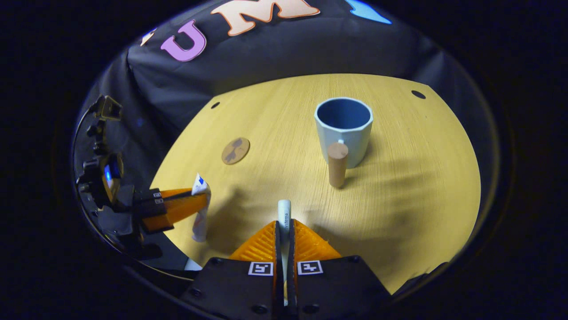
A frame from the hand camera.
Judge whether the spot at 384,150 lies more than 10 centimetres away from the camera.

Yep

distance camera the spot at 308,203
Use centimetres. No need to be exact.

22

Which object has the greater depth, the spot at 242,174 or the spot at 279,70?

spot at 279,70

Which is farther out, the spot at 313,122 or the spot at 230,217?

spot at 313,122

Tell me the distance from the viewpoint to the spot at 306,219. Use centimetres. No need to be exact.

20

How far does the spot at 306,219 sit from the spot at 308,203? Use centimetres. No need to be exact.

3

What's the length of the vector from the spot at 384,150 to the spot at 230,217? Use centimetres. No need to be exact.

33

